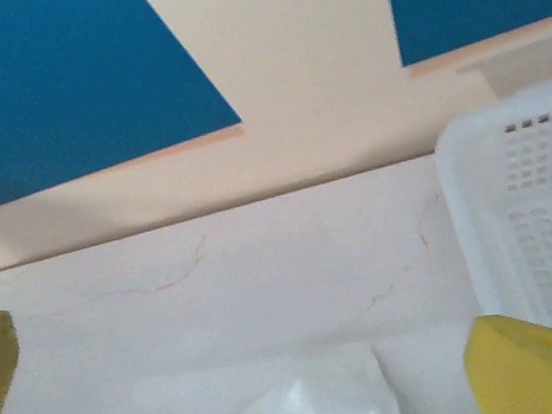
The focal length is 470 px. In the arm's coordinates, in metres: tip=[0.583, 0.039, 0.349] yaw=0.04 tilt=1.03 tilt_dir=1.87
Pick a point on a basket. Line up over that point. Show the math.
Basket: pixel (526, 163)
Spot straight below the gripper: (403, 403)
Gap right in the picture ≈ 0.119 m
Gap up in the picture ≈ 0.158 m
Picture right, in the arm's axes = (cos(yaw), sin(yaw)) = (cos(0.04), sin(0.04)) = (0.999, 0.040)
Picture up, in the arm's axes = (-sin(yaw), cos(yaw)) = (-0.040, 0.999)
Move = gap right · picture right + gap up · picture up = 0.119 · (0.999, 0.040) + 0.158 · (-0.040, 0.999) = (0.113, 0.163) m
Goal = tip + move = (0.583, 0.039) + (0.113, 0.163) = (0.696, 0.202) m
Length of the move = √(0.113² + 0.163²) = 0.198 m
Lined up to begin with (within 0.02 m)? 0.198 ≥ 0.02, so no
